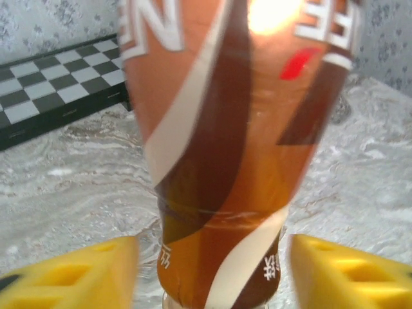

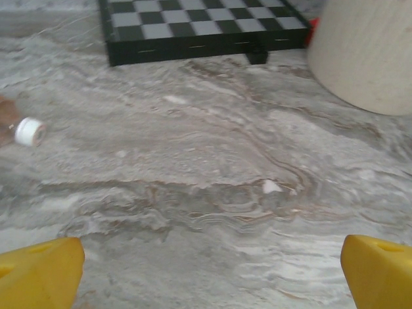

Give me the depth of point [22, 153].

11.4 in

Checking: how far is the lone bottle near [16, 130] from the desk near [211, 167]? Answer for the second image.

8.5 in

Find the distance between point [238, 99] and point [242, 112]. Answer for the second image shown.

1.0 in

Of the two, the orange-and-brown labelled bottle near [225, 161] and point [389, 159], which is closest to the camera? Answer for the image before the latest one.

The orange-and-brown labelled bottle near [225, 161]

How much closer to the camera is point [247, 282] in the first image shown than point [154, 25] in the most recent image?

12.9 in

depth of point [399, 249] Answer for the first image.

12.5 in

